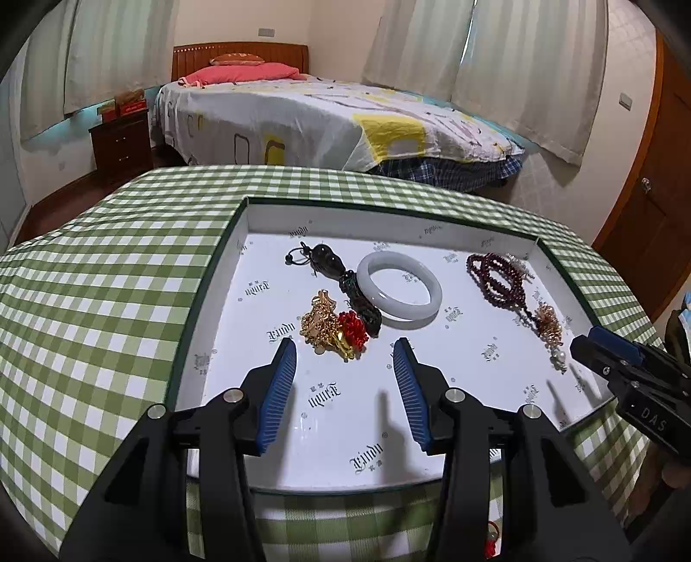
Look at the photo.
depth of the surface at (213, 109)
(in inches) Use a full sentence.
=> The distance between the lens and the surface at (213, 109) is 27.9 in.
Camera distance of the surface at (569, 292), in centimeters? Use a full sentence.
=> The surface at (569, 292) lies at roughly 20.9 cm from the camera.
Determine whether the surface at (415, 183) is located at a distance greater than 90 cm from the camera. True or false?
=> False.
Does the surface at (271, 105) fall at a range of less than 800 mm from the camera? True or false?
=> True.
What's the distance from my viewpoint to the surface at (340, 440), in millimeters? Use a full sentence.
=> The camera is separated from the surface at (340, 440) by 119 mm.
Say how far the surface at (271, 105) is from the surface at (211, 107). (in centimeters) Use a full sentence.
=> The distance separating the surface at (271, 105) and the surface at (211, 107) is roughly 42.2 cm.
